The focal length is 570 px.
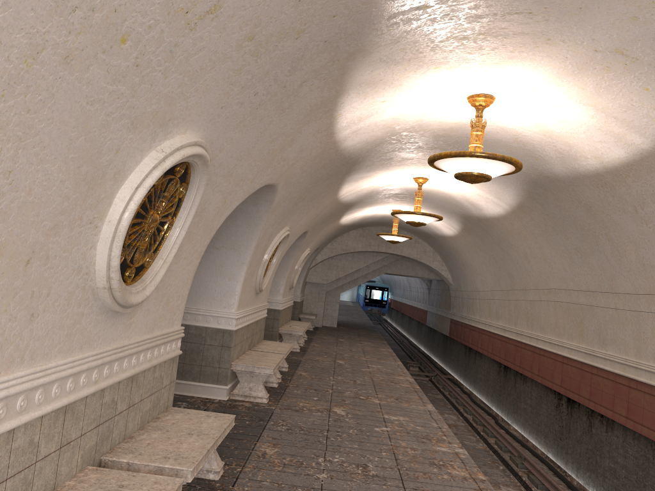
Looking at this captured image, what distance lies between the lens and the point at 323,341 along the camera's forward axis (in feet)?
56.1

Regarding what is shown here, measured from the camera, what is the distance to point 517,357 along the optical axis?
42.4 ft

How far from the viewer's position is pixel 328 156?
7344 mm

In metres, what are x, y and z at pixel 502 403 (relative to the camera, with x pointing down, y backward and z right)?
(3.90, -13.97, 4.31)

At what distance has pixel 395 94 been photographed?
5.89 meters

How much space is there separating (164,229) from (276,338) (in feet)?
33.5

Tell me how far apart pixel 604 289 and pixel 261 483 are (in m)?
6.21

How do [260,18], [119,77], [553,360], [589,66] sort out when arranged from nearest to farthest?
[119,77]
[260,18]
[589,66]
[553,360]

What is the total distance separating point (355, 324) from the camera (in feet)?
84.5

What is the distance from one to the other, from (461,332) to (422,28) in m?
15.8

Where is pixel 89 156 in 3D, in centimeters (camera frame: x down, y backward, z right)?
(-41, -263, -111)

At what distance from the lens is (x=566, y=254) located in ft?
31.4

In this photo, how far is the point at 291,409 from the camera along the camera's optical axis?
7.81 m

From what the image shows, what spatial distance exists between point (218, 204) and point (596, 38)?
11.2 feet

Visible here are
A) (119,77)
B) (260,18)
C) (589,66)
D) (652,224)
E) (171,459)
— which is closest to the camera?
(119,77)

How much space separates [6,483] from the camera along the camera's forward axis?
8.60ft

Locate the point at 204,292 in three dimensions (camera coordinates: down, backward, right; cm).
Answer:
(66, -801, -174)

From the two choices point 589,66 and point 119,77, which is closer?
point 119,77

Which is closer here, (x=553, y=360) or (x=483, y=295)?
(x=553, y=360)

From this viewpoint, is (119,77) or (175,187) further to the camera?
(175,187)

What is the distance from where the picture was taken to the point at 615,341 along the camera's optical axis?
842 centimetres

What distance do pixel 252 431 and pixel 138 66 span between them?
16.2 feet

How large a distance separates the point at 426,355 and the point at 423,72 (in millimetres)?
21907
